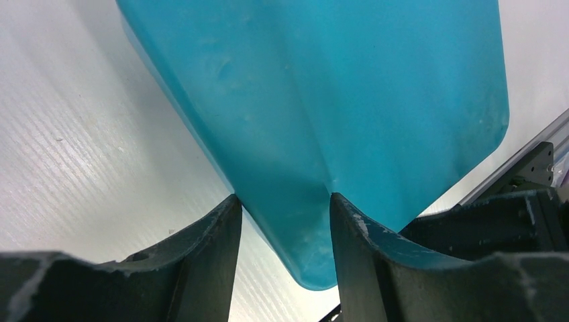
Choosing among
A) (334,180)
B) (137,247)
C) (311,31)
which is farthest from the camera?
(137,247)

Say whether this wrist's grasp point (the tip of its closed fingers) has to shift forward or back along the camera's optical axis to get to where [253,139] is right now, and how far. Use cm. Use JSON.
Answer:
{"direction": "back", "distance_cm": 2.5}

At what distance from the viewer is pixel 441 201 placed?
30.2cm

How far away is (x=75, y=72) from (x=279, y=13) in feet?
0.34

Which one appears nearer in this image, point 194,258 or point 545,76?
point 194,258

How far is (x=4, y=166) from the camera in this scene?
135 mm

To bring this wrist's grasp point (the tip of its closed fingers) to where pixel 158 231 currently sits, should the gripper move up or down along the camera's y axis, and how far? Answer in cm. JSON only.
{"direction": "down", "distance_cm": 2.3}

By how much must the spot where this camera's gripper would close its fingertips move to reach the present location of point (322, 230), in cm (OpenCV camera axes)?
(1.9, 1.7, 0.3)

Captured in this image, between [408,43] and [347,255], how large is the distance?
114 mm

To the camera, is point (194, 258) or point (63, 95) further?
point (63, 95)

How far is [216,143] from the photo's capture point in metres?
0.12

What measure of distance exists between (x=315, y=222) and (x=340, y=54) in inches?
3.29

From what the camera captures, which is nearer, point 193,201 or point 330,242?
point 330,242

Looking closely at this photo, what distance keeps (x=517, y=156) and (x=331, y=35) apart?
35.0 cm

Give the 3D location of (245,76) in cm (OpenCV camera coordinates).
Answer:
(-1.7, -3.5, 11.7)

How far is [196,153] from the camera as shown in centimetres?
17.5

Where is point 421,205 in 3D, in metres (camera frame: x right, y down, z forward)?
(0.086, 0.028, 0.187)

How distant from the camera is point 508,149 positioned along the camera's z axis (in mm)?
342

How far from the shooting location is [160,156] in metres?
0.17

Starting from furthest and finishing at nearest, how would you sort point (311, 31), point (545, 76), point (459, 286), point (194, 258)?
1. point (545, 76)
2. point (311, 31)
3. point (194, 258)
4. point (459, 286)

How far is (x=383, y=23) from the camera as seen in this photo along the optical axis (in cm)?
14.1

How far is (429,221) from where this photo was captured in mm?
183

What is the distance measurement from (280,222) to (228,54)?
0.259ft

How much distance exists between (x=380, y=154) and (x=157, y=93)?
0.13 m

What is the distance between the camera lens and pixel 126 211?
164 mm

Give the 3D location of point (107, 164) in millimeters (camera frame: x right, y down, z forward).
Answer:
(-98, 1, 155)

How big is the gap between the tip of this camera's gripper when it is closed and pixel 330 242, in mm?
36
